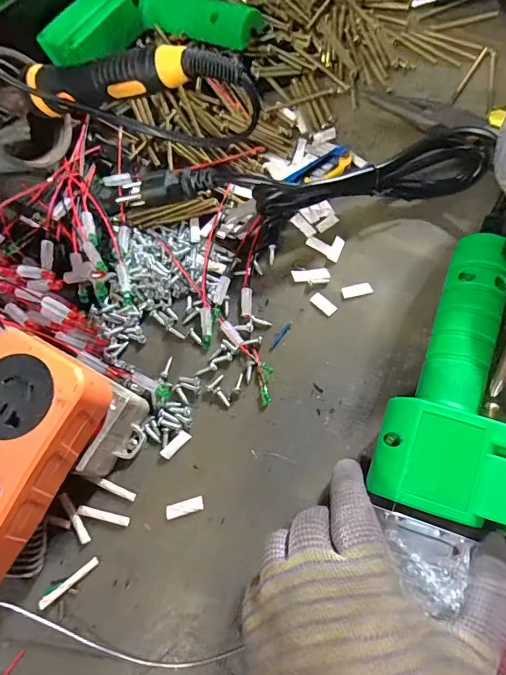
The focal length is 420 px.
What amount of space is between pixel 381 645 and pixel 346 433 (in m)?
0.117

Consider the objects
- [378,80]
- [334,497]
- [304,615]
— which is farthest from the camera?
[378,80]

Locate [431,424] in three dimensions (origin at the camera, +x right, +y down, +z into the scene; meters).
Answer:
(0.084, 0.041, 0.188)

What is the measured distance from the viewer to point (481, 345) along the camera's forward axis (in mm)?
203

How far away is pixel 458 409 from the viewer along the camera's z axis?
0.189m

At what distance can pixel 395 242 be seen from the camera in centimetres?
28.5

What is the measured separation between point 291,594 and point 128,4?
16.86 inches

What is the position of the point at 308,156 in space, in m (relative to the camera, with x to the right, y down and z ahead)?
(0.043, -0.133, 0.323)

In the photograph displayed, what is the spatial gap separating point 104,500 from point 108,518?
0.011 m

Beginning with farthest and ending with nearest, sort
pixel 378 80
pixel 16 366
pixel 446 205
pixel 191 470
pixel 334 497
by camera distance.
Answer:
pixel 378 80
pixel 446 205
pixel 191 470
pixel 16 366
pixel 334 497

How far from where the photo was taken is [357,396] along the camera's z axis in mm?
250

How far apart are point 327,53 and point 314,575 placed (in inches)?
14.45

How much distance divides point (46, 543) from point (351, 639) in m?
0.190

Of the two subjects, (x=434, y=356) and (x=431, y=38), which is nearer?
(x=434, y=356)

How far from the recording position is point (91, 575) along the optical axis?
0.238m

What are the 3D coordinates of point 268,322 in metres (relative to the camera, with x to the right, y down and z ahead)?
(0.011, -0.009, 0.280)

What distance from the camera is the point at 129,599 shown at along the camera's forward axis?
0.753ft

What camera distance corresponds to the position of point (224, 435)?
0.256 metres

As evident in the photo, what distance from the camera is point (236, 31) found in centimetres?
32.8

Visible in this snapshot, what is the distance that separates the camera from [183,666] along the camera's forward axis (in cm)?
21.0

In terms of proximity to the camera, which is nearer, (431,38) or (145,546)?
(145,546)

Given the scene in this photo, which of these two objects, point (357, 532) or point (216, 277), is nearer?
point (357, 532)

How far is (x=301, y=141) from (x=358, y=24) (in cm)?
11.7
